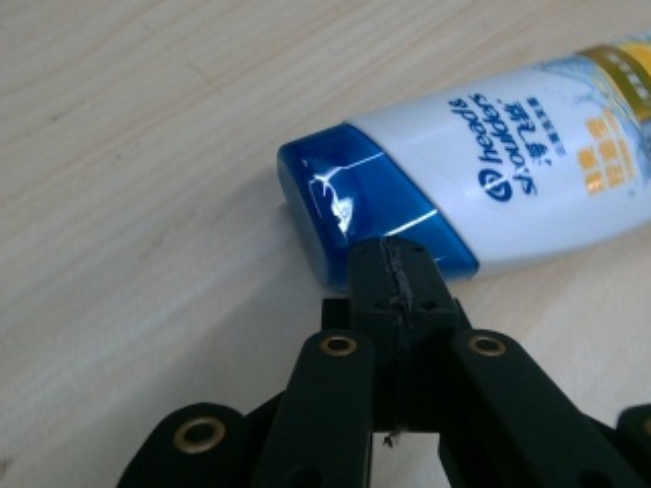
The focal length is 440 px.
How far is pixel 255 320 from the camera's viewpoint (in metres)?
0.131

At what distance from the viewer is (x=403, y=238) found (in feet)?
0.323

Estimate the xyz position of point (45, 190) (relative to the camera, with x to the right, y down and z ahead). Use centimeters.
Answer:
(-8.7, -1.7, 14.2)

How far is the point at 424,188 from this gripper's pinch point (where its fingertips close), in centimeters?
2.6

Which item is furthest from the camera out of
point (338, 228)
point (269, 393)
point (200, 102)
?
point (200, 102)

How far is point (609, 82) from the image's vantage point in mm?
128

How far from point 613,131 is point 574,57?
0.029 metres

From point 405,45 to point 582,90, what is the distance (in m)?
0.072

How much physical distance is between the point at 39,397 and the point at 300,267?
78 millimetres

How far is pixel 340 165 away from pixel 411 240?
33mm

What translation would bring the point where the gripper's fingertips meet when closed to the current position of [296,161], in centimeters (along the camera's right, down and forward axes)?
(-2.3, -3.0, 0.8)

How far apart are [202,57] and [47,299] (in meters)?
0.098

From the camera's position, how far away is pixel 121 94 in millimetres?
156

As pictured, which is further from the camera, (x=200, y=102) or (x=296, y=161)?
(x=200, y=102)

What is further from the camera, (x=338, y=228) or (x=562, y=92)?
(x=562, y=92)

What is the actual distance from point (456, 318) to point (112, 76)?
0.483ft

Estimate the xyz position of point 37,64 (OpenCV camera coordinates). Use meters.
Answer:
(-0.101, -0.063, 0.159)

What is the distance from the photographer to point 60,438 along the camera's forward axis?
117 millimetres

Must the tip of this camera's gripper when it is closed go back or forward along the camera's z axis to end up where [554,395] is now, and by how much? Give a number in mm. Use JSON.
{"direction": "back", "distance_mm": 54}

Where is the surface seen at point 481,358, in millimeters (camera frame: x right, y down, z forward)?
(24, 18, 67)

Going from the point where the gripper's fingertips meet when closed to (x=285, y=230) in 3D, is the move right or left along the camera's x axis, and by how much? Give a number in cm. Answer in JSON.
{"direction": "left", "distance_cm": 2.7}

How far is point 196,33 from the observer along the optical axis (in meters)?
0.169

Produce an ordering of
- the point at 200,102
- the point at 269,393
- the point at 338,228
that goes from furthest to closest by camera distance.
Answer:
the point at 200,102, the point at 269,393, the point at 338,228

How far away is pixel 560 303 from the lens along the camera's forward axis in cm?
13.8

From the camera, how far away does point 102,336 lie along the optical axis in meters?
0.127

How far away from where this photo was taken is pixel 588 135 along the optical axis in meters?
0.124
